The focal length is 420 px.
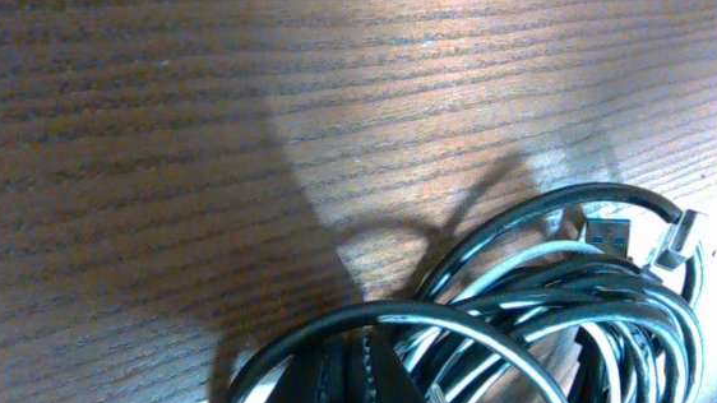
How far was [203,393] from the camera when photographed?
3.26 inches

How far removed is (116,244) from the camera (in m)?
0.066

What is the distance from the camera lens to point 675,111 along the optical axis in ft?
0.478

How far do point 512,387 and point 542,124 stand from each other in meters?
0.092

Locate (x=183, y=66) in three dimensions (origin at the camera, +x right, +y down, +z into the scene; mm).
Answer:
(-27, -21, 64)

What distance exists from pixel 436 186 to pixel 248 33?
5.4 centimetres

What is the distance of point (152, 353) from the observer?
2.94 inches

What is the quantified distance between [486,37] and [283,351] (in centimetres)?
8.0

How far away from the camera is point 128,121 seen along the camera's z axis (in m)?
0.062

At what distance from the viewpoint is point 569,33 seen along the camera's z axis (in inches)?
4.19

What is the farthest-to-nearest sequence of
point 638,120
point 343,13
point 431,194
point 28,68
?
point 638,120
point 431,194
point 343,13
point 28,68

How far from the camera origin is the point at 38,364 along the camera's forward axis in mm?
65

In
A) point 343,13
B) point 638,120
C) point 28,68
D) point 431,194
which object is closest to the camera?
point 28,68

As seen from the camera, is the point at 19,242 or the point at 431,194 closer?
the point at 19,242

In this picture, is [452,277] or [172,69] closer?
[172,69]

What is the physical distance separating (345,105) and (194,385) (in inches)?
2.49

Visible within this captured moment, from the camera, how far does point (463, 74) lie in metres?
0.093

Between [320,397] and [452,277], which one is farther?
[452,277]

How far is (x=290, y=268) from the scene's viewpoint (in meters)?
0.085

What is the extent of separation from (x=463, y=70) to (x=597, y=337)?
86mm

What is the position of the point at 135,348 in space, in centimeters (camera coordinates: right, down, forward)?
(-4.0, 2.7, 7.3)

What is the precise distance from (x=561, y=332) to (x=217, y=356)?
0.396 feet

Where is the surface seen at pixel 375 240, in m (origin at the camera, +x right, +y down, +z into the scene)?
(0.004, 0.009, 0.094)
